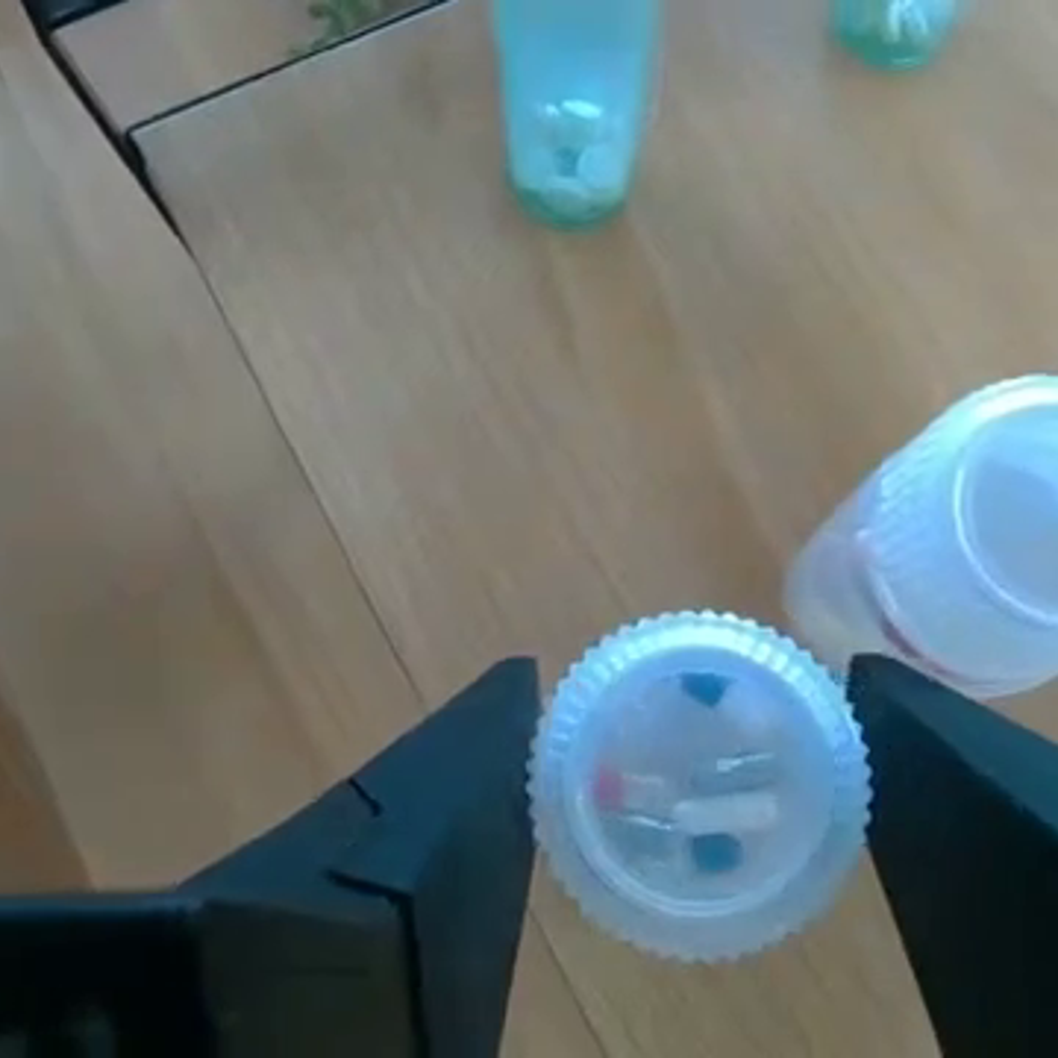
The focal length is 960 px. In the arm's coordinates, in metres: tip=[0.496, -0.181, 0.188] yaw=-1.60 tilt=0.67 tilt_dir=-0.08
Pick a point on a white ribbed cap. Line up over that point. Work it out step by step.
White ribbed cap: at (695, 786)
Going straight down, the gripper lands at: (712, 691)
Gap right in the image: about -0.004 m
Gap up in the image: about -0.011 m
Image right, in the arm's axes = (cos(yaw), sin(yaw)) = (cos(-1.60), sin(-1.60)) = (-0.029, -1.000)
Image up, in the arm's axes = (-sin(yaw), cos(yaw)) = (1.000, -0.029)
Move = gap right * image right + gap up * image up = -0.004 * (-0.029, -1.000) + (-0.011) * (1.000, -0.029) = (-0.011, 0.004) m
Target = tip + move = (0.496, -0.181) + (-0.011, 0.004) = (0.485, -0.177) m
Distance to move = sqrt((-0.011)^2 + 0.004^2) = 0.012 m
Lined up before the move (within 0.02 m)? 0.012 < 0.02, so yes
